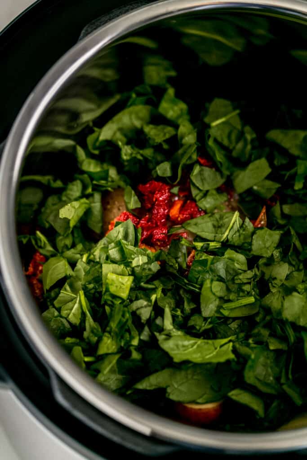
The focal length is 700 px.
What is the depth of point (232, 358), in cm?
43.0
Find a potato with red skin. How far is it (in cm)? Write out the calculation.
Pixel: (199, 412)
Edges: (176, 411), (221, 413)
Size in pixels = sqrt((221 - 176)**2 + (413 - 411)**2) = 45 px
Actual size ~ 2.8 cm
Distance = focal length * actual size / size in pixels = 700 * 2.8 / 45 = 43.6 cm
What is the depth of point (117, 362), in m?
0.435
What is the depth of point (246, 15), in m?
0.452
